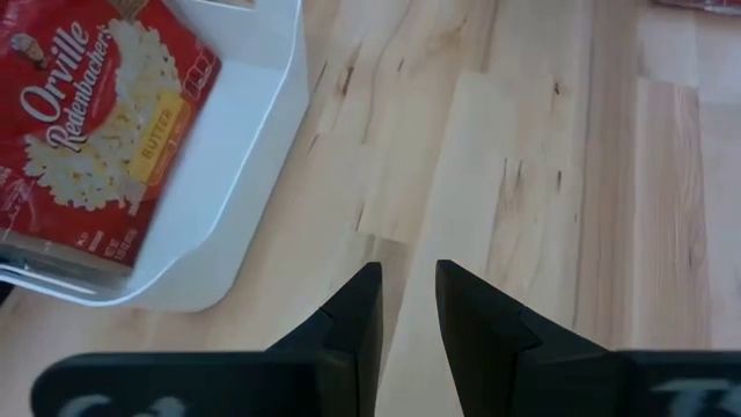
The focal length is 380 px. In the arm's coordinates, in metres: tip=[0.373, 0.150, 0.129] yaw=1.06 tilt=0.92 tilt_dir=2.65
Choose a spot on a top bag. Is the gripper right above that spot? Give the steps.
Top bag: at (98, 129)
Spot straight below the gripper: (400, 360)
Gap right in the image: about -0.160 m
Gap up in the image: about 0.104 m
Image right, in the arm's axes = (cos(yaw), sin(yaw)) = (cos(1.06), sin(1.06)) = (0.489, 0.872)
Image up, in the arm's axes = (-sin(yaw), cos(yaw)) = (-0.872, 0.489)
Move = gap right * image right + gap up * image up = -0.160 * (0.489, 0.872) + 0.104 * (-0.872, 0.489) = (-0.169, -0.089) m
Goal = tip + move = (0.373, 0.150) + (-0.169, -0.089) = (0.204, 0.061) m
Distance to move = sqrt((-0.169)^2 + (-0.089)^2) = 0.191 m
Lined up (within 0.02 m)? 0.191 >= 0.02, so no
